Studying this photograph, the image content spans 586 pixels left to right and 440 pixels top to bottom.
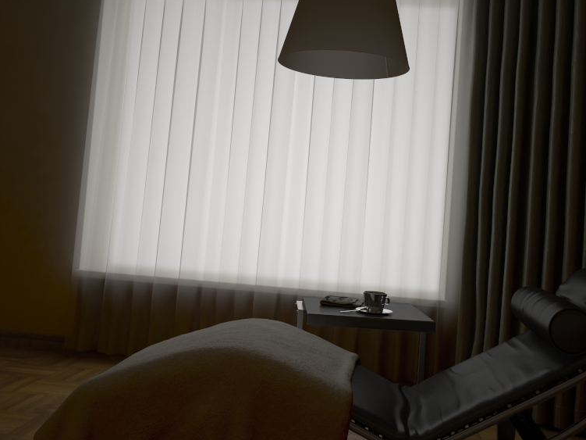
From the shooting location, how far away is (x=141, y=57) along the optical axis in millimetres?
3884

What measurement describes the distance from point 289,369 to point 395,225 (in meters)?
1.91

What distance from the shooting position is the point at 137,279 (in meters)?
3.88

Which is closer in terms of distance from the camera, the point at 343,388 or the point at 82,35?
the point at 343,388

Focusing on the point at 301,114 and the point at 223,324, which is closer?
the point at 223,324

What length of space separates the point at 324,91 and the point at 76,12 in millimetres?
1553

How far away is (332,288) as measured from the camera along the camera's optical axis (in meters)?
3.79

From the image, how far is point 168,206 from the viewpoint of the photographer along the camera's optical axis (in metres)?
3.87

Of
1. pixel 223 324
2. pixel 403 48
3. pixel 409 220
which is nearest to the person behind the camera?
pixel 403 48

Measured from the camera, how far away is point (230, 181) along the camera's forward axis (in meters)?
3.82

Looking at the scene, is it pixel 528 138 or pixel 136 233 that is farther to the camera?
pixel 136 233

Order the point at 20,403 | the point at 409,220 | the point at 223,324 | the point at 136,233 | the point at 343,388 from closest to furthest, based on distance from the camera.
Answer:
the point at 343,388, the point at 223,324, the point at 20,403, the point at 409,220, the point at 136,233

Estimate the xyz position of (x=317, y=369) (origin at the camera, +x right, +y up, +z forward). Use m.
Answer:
(0.07, -0.43, 2.05)

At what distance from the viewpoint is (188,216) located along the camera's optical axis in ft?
12.6

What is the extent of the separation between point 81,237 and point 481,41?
2.44 m

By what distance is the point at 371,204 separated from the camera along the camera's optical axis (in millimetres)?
3758

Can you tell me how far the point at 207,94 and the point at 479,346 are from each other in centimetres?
198

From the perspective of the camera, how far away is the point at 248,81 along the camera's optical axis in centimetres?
383

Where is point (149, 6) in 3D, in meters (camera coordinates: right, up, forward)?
(-0.82, 1.21, 3.89)

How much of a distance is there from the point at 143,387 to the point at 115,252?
2038 mm

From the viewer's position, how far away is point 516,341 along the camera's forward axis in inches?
91.3

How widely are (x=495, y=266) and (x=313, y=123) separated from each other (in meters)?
1.23

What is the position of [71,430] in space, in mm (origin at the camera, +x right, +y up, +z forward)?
(-614, -581, 1992)
